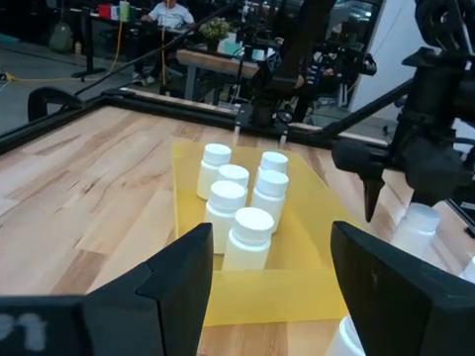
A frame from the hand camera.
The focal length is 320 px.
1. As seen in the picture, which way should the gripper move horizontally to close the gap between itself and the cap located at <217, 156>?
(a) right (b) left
(b)
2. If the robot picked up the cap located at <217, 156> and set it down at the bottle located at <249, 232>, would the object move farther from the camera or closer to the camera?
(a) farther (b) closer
(b)
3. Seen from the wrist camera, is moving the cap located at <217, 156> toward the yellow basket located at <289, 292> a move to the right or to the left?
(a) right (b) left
(a)
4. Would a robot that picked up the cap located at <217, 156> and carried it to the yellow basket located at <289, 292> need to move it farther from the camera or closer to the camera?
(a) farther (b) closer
(b)
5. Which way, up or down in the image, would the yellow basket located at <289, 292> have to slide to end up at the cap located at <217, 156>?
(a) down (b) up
(b)
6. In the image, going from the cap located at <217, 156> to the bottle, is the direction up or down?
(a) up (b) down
(b)
